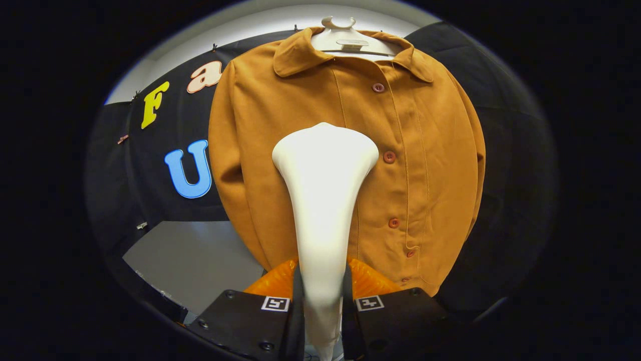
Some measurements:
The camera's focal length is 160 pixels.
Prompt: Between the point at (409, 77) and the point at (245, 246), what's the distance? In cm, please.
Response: They're about 43.1 cm apart.

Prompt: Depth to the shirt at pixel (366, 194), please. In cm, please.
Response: Maybe 20.3 cm.

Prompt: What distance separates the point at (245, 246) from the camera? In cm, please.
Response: Depth: 27.1 cm.

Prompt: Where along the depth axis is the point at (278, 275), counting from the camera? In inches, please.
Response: Looks like 3.9 in.

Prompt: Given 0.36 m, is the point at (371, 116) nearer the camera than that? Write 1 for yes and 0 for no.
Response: 1

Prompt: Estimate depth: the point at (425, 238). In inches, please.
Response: Close to 8.7 in.

